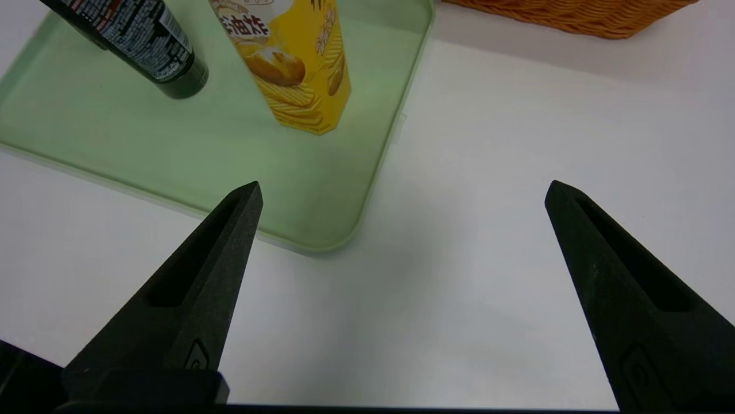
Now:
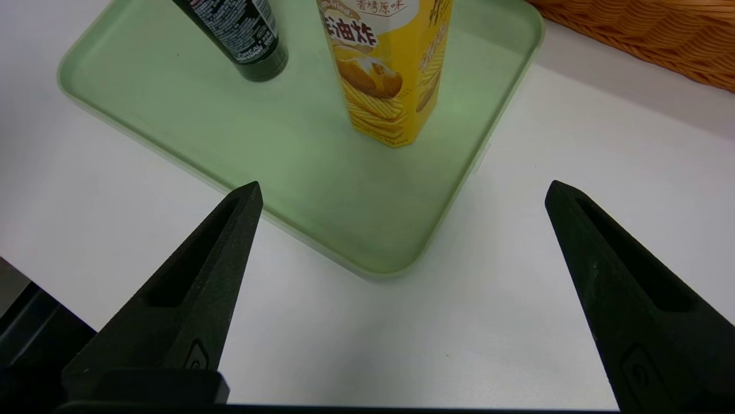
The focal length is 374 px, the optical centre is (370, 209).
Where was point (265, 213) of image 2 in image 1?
hidden
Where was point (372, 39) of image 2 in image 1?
[264, 29]
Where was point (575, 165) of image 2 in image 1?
[482, 120]
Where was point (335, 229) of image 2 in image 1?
[277, 217]
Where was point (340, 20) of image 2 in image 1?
[233, 17]
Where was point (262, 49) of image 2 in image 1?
[179, 65]
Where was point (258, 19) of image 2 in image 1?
[169, 37]
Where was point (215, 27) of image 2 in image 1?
[126, 49]
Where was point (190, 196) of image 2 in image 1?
[133, 216]
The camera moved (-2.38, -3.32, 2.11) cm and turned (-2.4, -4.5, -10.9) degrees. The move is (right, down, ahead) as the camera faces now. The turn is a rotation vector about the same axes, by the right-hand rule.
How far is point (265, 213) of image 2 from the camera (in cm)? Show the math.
Same point in image 1: hidden, so can't triangulate
Depth ≈ 29.6 cm
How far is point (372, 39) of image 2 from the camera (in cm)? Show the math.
Same point in image 1: (264, 29)
Lens distortion: small
With the camera's turn undone = (264, 29) rotated by (2.4, 4.5, 10.9) degrees = (330, -2)
Shift in x = 330 - 372 = -42 px
Pixels from centre = 330 - 370 = -40 px
Depth = (focal length * move right - pixels from centre * move ahead) / shift = (374 * (-2.38) - (-40) * 2.11) / (-42) = (-890.12 - (-84.4)) / (-42) = -805.72 / (-42) = 19.2 cm
